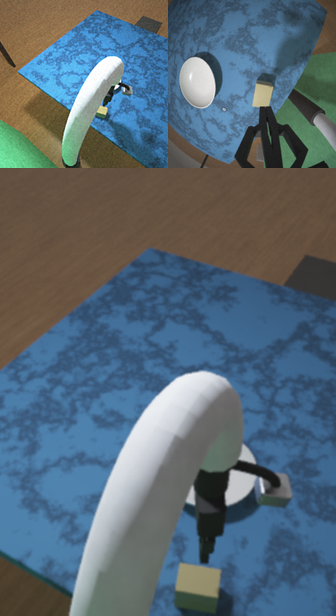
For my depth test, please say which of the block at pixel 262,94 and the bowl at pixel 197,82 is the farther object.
bowl
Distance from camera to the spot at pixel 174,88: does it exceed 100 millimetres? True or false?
true
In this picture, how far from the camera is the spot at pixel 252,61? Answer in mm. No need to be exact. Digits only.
257
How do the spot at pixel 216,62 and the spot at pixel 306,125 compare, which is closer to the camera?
spot at pixel 216,62
